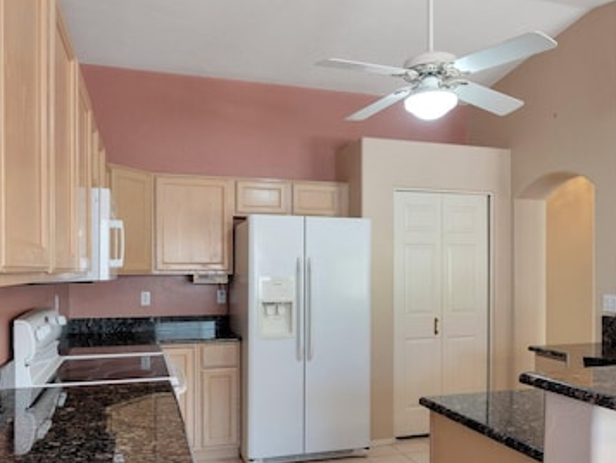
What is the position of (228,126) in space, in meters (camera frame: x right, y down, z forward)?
(-0.67, -0.87, 4.60)

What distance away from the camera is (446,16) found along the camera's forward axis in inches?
152

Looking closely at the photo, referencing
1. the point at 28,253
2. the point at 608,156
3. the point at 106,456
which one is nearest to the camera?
the point at 28,253

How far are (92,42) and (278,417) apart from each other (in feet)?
9.95

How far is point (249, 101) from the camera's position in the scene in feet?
15.3

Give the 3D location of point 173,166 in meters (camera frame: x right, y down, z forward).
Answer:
(-1.10, -0.52, 4.45)

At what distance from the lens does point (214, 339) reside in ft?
13.3

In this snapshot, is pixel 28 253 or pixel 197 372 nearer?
pixel 28 253

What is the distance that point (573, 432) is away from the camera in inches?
47.9

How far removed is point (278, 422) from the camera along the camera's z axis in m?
3.74

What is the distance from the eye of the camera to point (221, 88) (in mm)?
4610

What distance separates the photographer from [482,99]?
278 centimetres

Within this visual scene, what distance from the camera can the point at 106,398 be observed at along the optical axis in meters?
2.07

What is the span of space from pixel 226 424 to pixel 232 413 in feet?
0.28

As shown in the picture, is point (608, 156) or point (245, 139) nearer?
point (608, 156)

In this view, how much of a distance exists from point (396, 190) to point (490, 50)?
213 cm

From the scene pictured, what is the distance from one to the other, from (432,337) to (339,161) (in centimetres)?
174

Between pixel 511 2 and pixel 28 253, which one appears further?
pixel 511 2

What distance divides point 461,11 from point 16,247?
361 cm

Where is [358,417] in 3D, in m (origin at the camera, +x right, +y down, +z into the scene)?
(0.38, 1.41, 3.92)

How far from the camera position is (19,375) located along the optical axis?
7.22 ft

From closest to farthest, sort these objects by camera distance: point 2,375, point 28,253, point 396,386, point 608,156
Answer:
point 28,253
point 2,375
point 608,156
point 396,386

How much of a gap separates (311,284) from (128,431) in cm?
232
